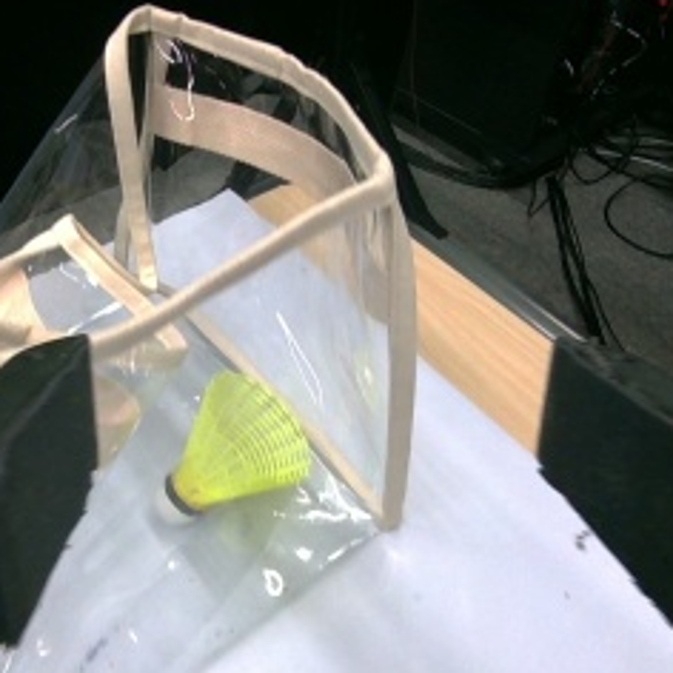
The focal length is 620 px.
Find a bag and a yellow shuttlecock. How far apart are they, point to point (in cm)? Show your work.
Bag: at (195, 238), depth ≈ 46.8 cm
Yellow shuttlecock: at (243, 457), depth ≈ 29.5 cm
Offset across the image ≈ 13.8 cm
Depth offset = 46.8 - 29.5 = 17.3 cm
Distance = √(offset across the image² + depth offset²) = √(13.8² + 17.3²) = 22.1 cm
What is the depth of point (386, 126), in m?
1.446
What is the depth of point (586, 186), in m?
1.539
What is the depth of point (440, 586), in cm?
30.6
